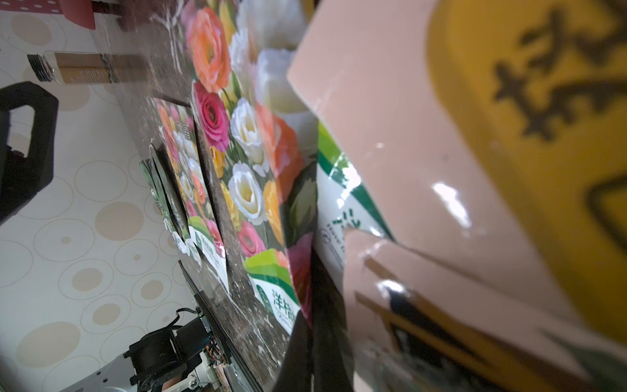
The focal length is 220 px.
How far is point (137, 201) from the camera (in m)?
0.65
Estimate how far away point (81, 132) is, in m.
0.56
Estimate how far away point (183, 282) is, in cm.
75.0
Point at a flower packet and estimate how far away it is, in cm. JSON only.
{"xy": [177, 131], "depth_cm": 19.0}
